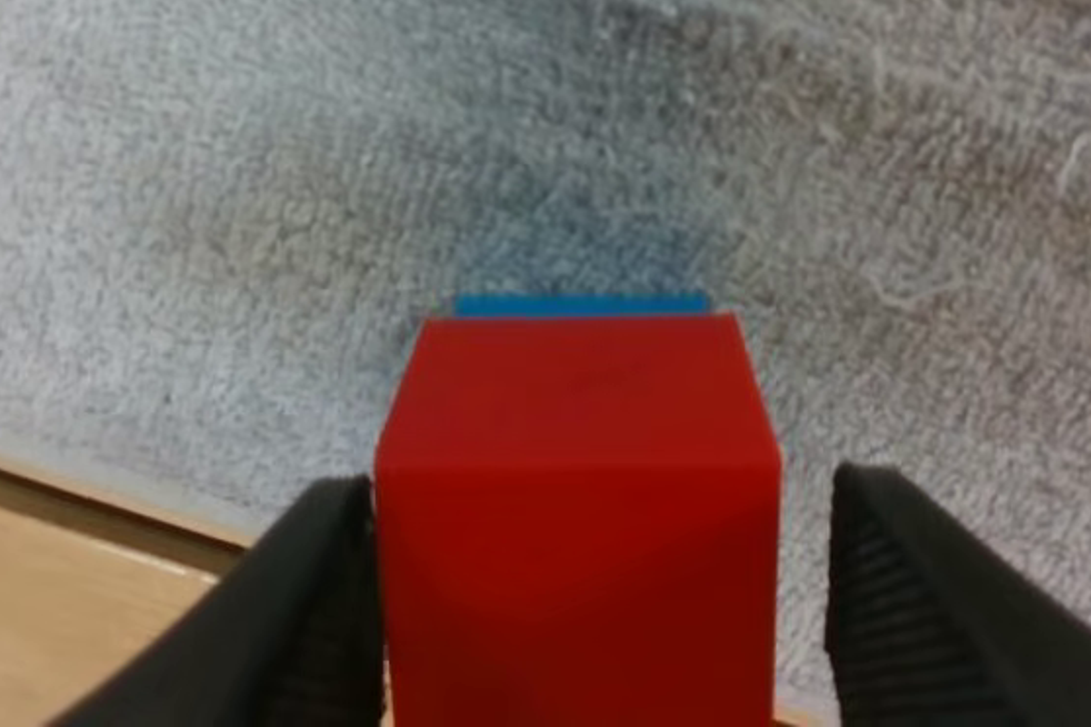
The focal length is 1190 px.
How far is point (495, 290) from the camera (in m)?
0.192
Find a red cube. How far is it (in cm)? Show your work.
Location: (579, 471)
Edges: (378, 520), (777, 520)
Size in the image = 777 - 378 = 399 px
Actual size ~ 4.3 cm
Distance = focal length * actual size / size in the image = 1190 * 4.3 / 399 = 12.8 cm
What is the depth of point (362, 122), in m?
0.181
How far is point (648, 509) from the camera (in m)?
0.128
